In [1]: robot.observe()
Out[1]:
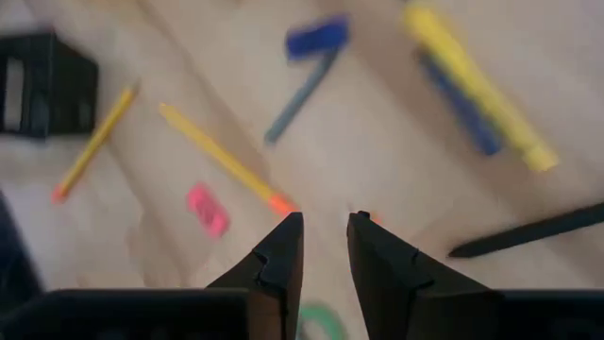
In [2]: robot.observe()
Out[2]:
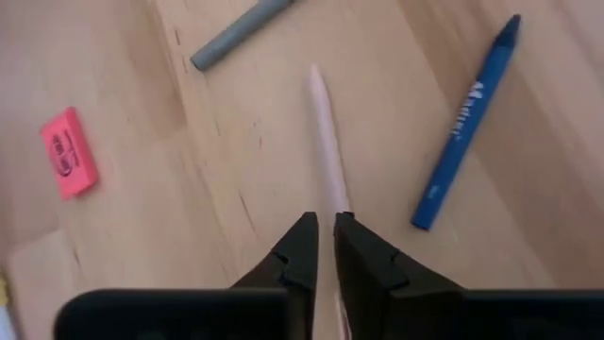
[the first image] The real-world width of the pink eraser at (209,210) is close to 2.5 centimeters.
